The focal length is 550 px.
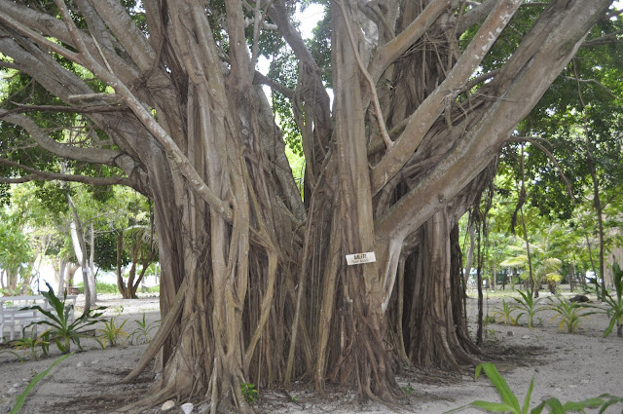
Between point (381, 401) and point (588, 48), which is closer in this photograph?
point (381, 401)

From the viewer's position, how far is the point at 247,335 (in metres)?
3.93

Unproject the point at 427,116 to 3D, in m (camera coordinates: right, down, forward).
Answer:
(0.74, -0.57, 3.45)

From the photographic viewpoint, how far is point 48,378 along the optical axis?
4.34 m

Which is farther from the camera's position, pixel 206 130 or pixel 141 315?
pixel 141 315

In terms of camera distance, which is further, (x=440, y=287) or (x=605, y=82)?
(x=605, y=82)

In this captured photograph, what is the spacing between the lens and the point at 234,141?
373cm

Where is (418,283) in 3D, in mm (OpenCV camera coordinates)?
(909, 655, 4648)

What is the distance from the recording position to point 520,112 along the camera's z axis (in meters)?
3.54

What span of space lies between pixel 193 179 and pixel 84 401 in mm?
1663

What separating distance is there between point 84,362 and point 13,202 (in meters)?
11.8

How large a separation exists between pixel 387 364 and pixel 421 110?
165 cm

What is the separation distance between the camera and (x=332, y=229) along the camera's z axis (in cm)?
388

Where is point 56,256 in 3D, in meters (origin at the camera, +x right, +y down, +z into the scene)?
(-10.97, 2.14, 23.50)

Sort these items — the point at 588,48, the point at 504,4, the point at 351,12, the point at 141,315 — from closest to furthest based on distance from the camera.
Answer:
the point at 504,4, the point at 351,12, the point at 588,48, the point at 141,315

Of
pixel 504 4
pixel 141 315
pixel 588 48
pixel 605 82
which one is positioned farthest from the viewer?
pixel 141 315

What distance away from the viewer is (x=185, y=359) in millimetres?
3574

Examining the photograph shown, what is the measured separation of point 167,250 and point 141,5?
3416 mm

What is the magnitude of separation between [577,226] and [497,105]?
30.6 feet

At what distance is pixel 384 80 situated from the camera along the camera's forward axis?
459cm

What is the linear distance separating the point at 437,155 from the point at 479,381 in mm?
1678

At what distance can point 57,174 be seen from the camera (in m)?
4.82

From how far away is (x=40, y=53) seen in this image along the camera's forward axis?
4.27 meters
